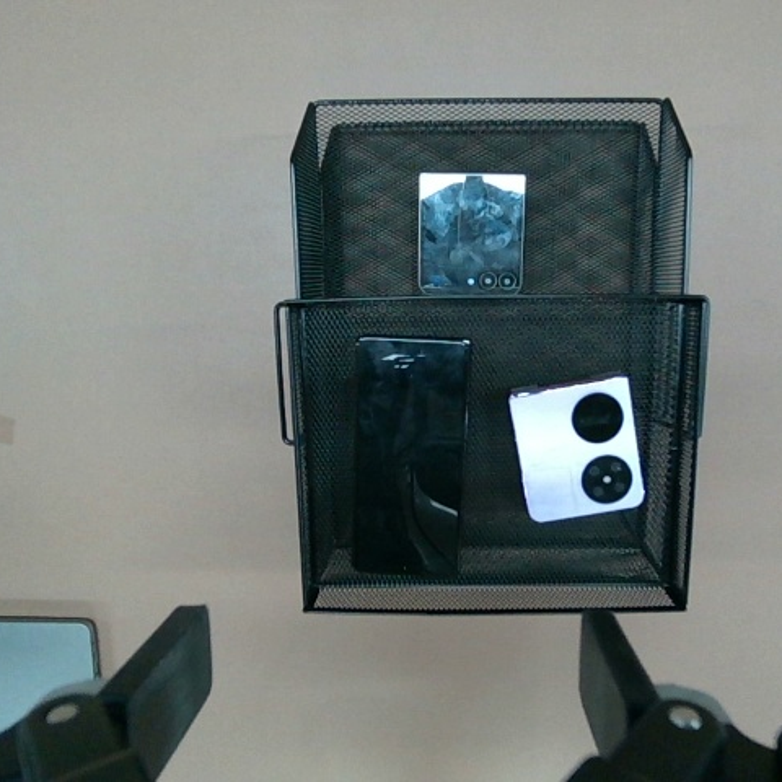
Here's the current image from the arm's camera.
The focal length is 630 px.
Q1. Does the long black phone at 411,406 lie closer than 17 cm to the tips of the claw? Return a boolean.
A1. False

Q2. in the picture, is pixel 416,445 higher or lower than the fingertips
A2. Higher

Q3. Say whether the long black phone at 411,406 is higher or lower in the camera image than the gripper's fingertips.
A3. Higher

